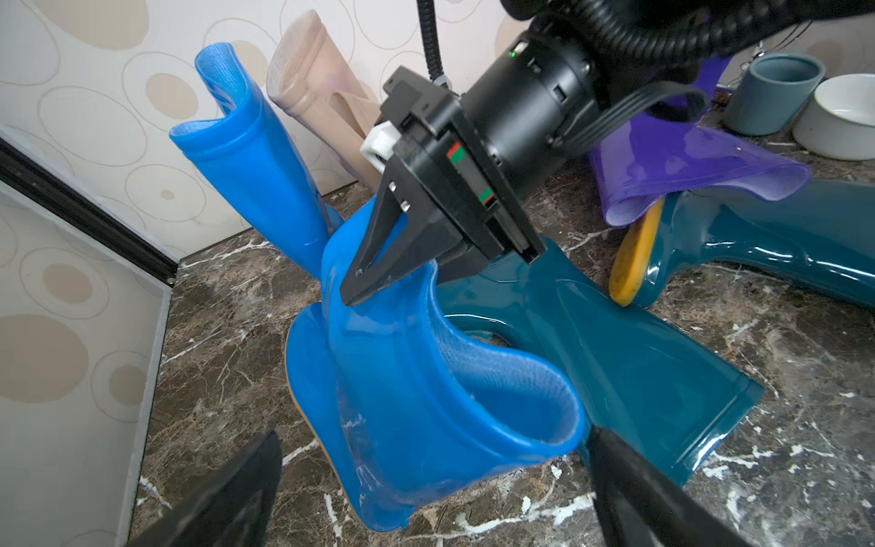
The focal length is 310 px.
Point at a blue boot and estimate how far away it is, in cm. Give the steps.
Pixel: (241, 149)
Opposite edges: (218, 191), (292, 143)
Apparent span = √((292 − 218)² + (191 − 143)²) = 88 px
True span ≈ 6.4 cm
Distance from the camera = focal length × true span / apparent span = 310 × 6.4 / 88 = 22.5 cm
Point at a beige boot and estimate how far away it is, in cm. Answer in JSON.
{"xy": [308, 69], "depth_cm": 30.8}
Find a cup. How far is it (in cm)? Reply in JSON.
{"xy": [782, 78], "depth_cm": 43.0}
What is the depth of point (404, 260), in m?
0.14
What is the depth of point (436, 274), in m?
0.15
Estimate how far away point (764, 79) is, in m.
0.40
